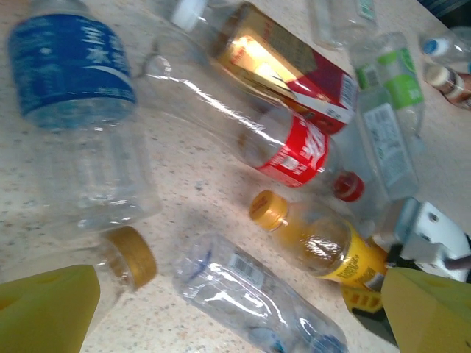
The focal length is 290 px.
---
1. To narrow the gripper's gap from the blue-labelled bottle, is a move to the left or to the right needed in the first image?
left
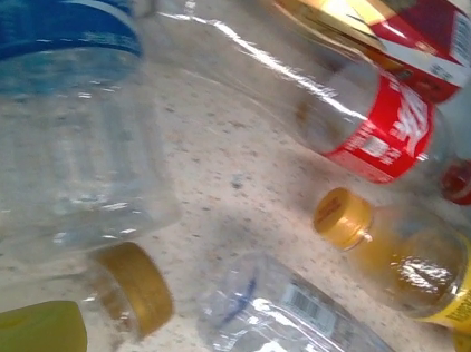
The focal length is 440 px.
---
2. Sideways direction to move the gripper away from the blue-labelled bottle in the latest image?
right
